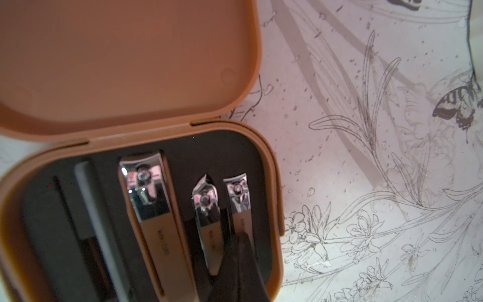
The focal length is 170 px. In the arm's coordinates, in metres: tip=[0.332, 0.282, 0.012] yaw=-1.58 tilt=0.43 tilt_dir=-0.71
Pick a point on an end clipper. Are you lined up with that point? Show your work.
End clipper: pixel (239, 198)
Going straight down, the gripper lands at: (234, 233)
Offset right in the image: about -0.001 m
Offset up in the image: about 0.028 m
Image right, in the arm's axes = (cos(yaw), sin(yaw)) = (cos(-1.58), sin(-1.58)) = (-0.009, -1.000)
Image up, in the arm's axes = (-sin(yaw), cos(yaw)) = (1.000, -0.009)
Move = offset right * image right + offset up * image up = -0.001 * (-0.009, -1.000) + 0.028 * (1.000, -0.009) = (0.028, 0.001) m
New position = tip + move = (0.332, 0.282) + (0.028, 0.001) = (0.360, 0.283) m
Length of the move = sqrt(0.028^2 + 0.001^2) = 0.028 m
Lined up (within 0.02 m)? 0.028 >= 0.02, so no
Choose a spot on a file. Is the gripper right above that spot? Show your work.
File: pixel (91, 198)
Going straight down, the gripper lands at: (234, 233)
Offset right in the image: about -0.064 m
Offset up in the image: about 0.033 m
Image right, in the arm's axes = (cos(yaw), sin(yaw)) = (cos(-1.58), sin(-1.58)) = (-0.009, -1.000)
Image up, in the arm's axes = (-sin(yaw), cos(yaw)) = (1.000, -0.009)
Move = offset right * image right + offset up * image up = -0.064 * (-0.009, -1.000) + 0.033 * (1.000, -0.009) = (0.034, 0.064) m
New position = tip + move = (0.332, 0.282) + (0.034, 0.064) = (0.366, 0.346) m
Length of the move = sqrt(0.034^2 + 0.064^2) = 0.072 m
Lined up (within 0.02 m)? 0.072 >= 0.02, so no
